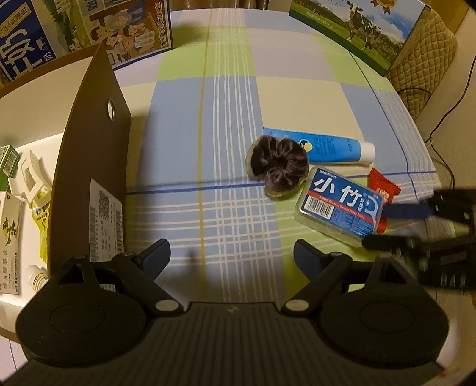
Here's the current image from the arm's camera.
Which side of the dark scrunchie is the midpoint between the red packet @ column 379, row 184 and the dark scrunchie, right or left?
right

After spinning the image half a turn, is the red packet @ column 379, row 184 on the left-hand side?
yes

